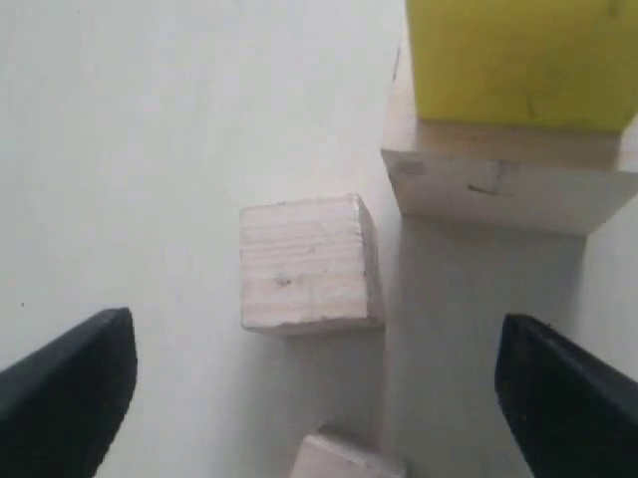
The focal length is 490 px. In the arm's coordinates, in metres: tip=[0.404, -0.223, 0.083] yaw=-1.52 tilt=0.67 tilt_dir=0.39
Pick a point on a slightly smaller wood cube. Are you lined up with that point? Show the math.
Slightly smaller wood cube: at (309, 251)
Going straight down, the gripper lands at: (380, 349)
Gap right in the image ≈ -0.020 m
Gap up in the image ≈ 0.036 m
Image right, in the arm's axes = (cos(yaw), sin(yaw)) = (cos(-1.52), sin(-1.52)) = (0.051, -0.999)
Image up, in the arm's axes = (-sin(yaw), cos(yaw)) = (0.999, 0.051)
Move = gap right × image right + gap up × image up = -0.020 × (0.051, -0.999) + 0.036 × (0.999, 0.051) = (0.035, 0.022) m
Goal = tip + move = (0.404, -0.223) + (0.035, 0.022) = (0.439, -0.201) m
Distance to move = √(0.035² + 0.022²) = 0.041 m
Lined up (within 0.02 m)? 0.041 ≥ 0.02, so no
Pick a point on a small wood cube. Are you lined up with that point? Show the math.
Small wood cube: at (326, 455)
Going straight down, the gripper lands at: (380, 349)
Gap right in the image ≈ -0.016 m
Gap up in the image ≈ -0.037 m
Image right, in the arm's axes = (cos(yaw), sin(yaw)) = (cos(-1.52), sin(-1.52)) = (0.051, -0.999)
Image up, in the arm's axes = (-sin(yaw), cos(yaw)) = (0.999, 0.051)
Move = gap right × image right + gap up × image up = -0.016 × (0.051, -0.999) + (-0.037) × (0.999, 0.051) = (-0.038, 0.014) m
Goal = tip + move = (0.404, -0.223) + (-0.038, 0.014) = (0.366, -0.209) m
Distance to move = √((-0.038)² + 0.014²) = 0.040 m
Lined up (within 0.02 m)? 0.040 ≥ 0.02, so no
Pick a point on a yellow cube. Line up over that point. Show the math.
Yellow cube: at (552, 64)
Going straight down, the gripper lands at: (380, 349)
Gap right in the image ≈ 0.056 m
Gap up in the image ≈ 0.065 m
Image right, in the arm's axes = (cos(yaw), sin(yaw)) = (cos(-1.52), sin(-1.52)) = (0.051, -0.999)
Image up, in the arm's axes = (-sin(yaw), cos(yaw)) = (0.999, 0.051)
Move = gap right × image right + gap up × image up = 0.056 × (0.051, -0.999) + 0.065 × (0.999, 0.051) = (0.068, -0.053) m
Goal = tip + move = (0.404, -0.223) + (0.068, -0.053) = (0.472, -0.276) m
Distance to move = √(0.068² + (-0.053)²) = 0.086 m
Already lined up (within 0.02 m)? 0.086 ≥ 0.02, so no
